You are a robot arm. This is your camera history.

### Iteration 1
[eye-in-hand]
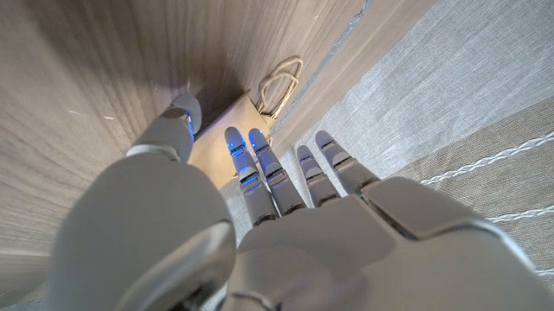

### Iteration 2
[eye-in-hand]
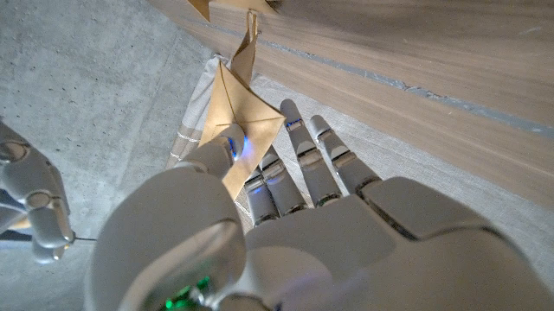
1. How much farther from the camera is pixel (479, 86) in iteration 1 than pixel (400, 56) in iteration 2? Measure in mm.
165 millimeters.
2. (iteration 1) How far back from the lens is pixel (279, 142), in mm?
534 millimeters.
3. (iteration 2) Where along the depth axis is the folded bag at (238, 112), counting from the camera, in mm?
125 millimeters.
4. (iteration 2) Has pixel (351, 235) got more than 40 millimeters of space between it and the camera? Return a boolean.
True
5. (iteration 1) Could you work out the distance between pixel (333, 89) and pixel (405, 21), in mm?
149 millimeters.
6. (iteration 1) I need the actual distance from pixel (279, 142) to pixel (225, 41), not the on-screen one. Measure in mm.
409 millimeters.
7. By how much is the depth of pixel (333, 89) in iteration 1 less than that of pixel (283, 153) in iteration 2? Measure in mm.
199 millimeters.
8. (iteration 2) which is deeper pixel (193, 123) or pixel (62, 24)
Pixel (193, 123).
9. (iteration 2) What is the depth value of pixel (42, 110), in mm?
647 millimeters.
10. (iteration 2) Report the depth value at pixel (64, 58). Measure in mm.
630 millimeters.
